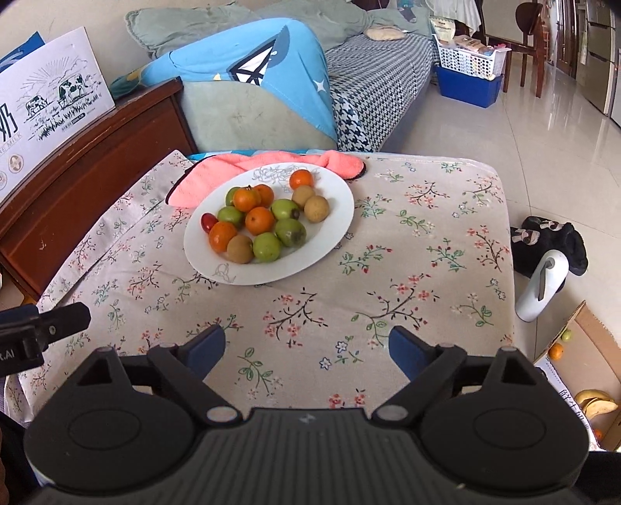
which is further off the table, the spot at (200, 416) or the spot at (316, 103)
The spot at (200, 416).

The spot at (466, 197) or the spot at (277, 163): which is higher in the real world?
The spot at (277, 163).

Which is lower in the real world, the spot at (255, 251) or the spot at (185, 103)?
The spot at (255, 251).

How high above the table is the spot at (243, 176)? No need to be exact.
23 mm.

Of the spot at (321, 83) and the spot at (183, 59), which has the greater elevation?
The spot at (183, 59).

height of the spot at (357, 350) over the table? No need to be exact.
0 mm.

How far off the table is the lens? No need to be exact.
215 mm.

